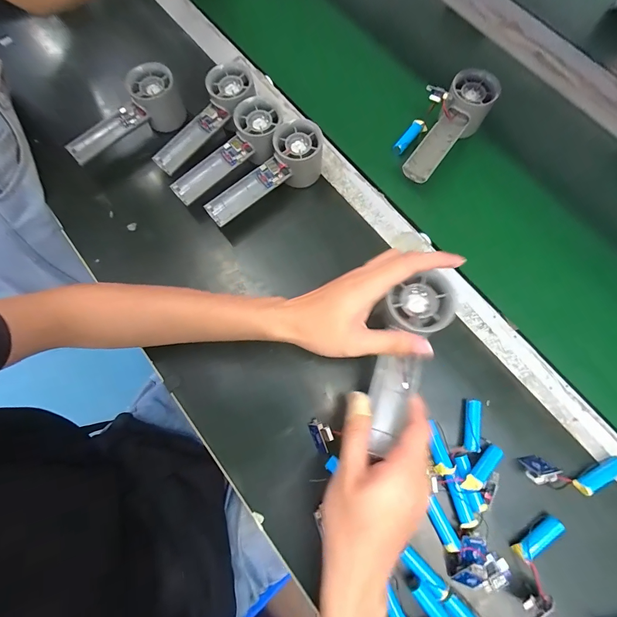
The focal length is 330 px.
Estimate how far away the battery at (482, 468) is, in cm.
32.1
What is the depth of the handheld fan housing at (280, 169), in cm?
39.9
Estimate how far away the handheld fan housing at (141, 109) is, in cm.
42.3
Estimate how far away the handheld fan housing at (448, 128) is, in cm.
41.3
